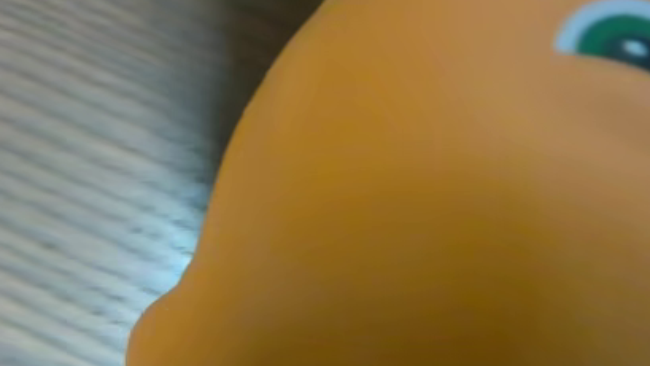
Of the spot at pixel (415,56) and the spot at pixel (104,72), which has the smaller depth? -> Checking the spot at pixel (415,56) against the spot at pixel (104,72), the one with less depth is the spot at pixel (415,56).
How far does the spot at pixel (24,354) lie from the point of view of this shot? -> Judging by eye, the spot at pixel (24,354) is 0.124 meters from the camera.
What's the distance between the spot at pixel (394,120) and the spot at pixel (328,295)? -> The distance from the spot at pixel (394,120) to the spot at pixel (328,295) is 0.025 meters.
camera to the spot at pixel (394,120) distance pls -> The photo places the spot at pixel (394,120) at a depth of 0.070 meters.
